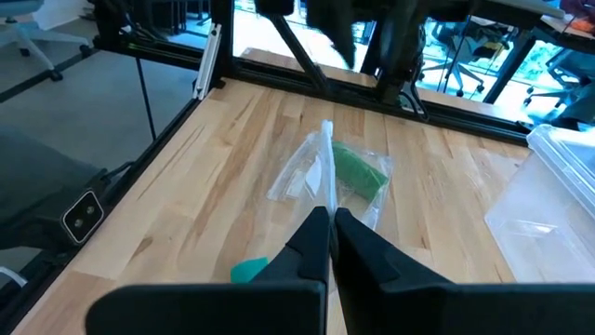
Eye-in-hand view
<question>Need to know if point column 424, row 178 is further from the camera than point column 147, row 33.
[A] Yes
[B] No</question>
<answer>[B]</answer>
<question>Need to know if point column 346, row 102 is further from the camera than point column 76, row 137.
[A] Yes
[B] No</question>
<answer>[B]</answer>
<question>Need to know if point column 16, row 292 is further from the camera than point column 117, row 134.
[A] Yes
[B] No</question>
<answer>[B]</answer>
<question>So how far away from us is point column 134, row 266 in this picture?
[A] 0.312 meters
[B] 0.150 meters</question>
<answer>[A]</answer>
